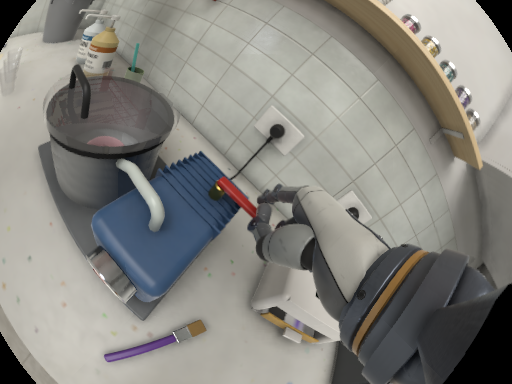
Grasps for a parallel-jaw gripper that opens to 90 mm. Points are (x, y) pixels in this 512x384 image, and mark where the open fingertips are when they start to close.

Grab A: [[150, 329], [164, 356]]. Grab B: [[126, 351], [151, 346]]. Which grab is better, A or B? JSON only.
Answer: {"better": "A", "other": "too_narrow"}

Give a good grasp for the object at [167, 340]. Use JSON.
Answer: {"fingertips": [[150, 333], [162, 354]]}

